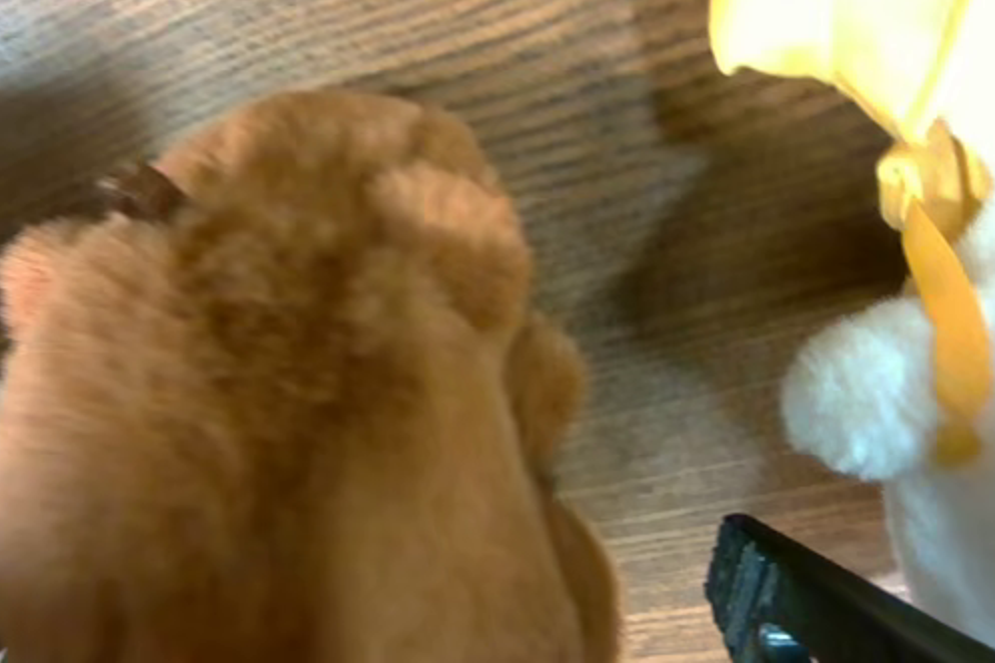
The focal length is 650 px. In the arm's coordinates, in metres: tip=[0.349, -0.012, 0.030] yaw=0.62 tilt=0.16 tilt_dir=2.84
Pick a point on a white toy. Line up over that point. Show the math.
White toy: at (919, 23)
Going straight down, the gripper lands at: (438, 408)
Offset right in the picture ~ 0.061 m
Offset up in the picture ~ 0.070 m
Picture right, in the arm's axes = (cos(yaw), sin(yaw)) = (cos(0.62), sin(0.62)) = (0.814, 0.581)
Picture up, in the arm's axes = (-sin(yaw), cos(yaw)) = (-0.581, 0.814)
Move = offset right * picture right + offset up * picture up = 0.061 * (0.814, 0.581) + 0.070 * (-0.581, 0.814) = (0.009, 0.092) m
Target = tip + move = (0.349, -0.012) + (0.009, 0.092) = (0.358, 0.080) m
Distance to move = sqrt(0.009**2 + 0.092**2) = 0.092 m
Already lined up (within 0.02 m)? 0.092 >= 0.02, so no
